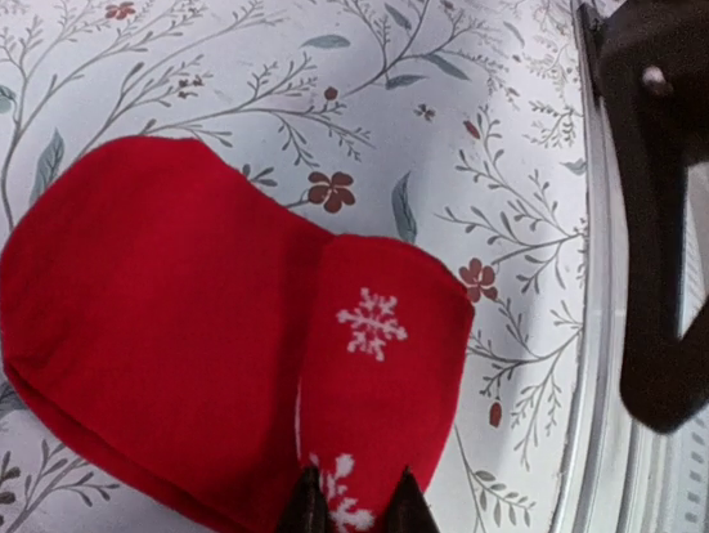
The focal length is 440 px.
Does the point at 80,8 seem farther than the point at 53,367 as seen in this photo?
Yes

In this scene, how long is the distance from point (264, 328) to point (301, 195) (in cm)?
5.2

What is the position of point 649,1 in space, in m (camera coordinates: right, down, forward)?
(0.063, -0.056, 0.067)

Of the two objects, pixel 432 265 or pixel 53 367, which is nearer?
pixel 53 367

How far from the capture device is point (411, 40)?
208 mm

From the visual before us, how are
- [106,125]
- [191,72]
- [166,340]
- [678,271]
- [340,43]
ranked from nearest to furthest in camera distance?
[678,271]
[166,340]
[106,125]
[191,72]
[340,43]

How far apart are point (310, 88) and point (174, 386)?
0.409 feet

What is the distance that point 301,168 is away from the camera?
0.147m

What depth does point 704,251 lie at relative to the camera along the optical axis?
263 millimetres

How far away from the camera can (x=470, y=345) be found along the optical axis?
5.68 inches

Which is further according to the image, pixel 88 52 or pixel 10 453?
pixel 88 52

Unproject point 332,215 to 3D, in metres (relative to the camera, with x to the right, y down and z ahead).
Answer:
(-0.007, -0.017, 0.144)

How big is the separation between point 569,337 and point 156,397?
0.505 ft

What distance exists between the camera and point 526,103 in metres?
0.228

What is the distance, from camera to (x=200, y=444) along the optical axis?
0.092m

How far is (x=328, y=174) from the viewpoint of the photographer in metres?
0.150

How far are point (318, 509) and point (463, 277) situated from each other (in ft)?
0.337

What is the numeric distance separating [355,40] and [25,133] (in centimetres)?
14.8

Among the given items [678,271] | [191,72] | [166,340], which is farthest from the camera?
[191,72]

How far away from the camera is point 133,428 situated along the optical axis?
86 mm

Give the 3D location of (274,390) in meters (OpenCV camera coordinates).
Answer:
(-0.020, 0.030, 0.103)

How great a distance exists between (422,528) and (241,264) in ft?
0.254

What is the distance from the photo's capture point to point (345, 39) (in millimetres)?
188
